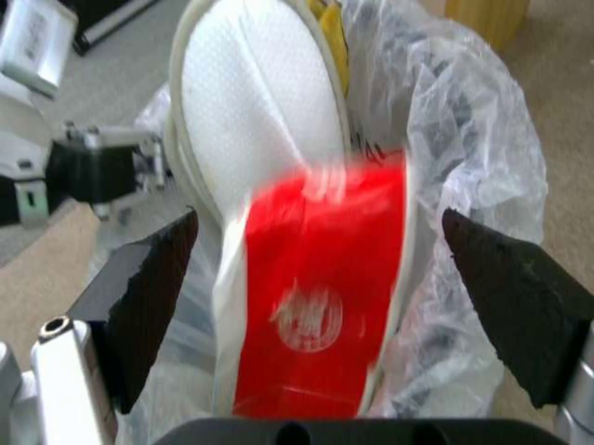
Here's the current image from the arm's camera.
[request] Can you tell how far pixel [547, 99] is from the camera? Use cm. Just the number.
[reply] 59.4
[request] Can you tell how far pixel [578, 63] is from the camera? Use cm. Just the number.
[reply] 62.3
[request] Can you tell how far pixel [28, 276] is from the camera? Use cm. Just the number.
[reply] 65.7
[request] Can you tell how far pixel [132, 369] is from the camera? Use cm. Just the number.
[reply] 7.7
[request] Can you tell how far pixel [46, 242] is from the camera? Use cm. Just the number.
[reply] 70.3
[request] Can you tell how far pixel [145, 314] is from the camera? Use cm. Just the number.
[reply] 8.4
